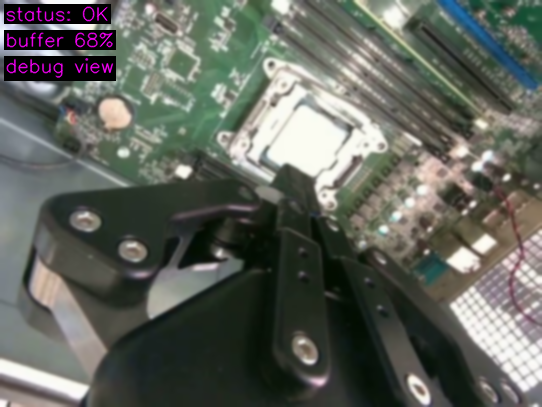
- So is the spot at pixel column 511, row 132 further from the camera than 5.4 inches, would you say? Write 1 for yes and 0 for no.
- 1
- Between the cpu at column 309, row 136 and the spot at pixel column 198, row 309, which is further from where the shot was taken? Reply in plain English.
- Checking the spot at pixel column 198, row 309 against the cpu at column 309, row 136, the farther from the camera turns out to be the cpu at column 309, row 136.
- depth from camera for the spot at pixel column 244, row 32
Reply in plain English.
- By my estimate, the spot at pixel column 244, row 32 is 7.9 inches from the camera.
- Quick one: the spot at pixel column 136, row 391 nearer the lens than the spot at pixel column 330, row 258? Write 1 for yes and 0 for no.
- 1
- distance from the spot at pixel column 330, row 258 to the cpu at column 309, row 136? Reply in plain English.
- The distance from the spot at pixel column 330, row 258 to the cpu at column 309, row 136 is 5.1 inches.
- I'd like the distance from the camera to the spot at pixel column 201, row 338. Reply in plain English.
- In this image, the depth of the spot at pixel column 201, row 338 is roughly 2.6 inches.
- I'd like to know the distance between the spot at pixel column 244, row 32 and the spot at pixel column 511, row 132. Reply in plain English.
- The segment joining the spot at pixel column 244, row 32 and the spot at pixel column 511, row 132 has a length of 7.8 inches.
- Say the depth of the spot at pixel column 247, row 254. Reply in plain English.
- By my estimate, the spot at pixel column 247, row 254 is 4.7 inches from the camera.
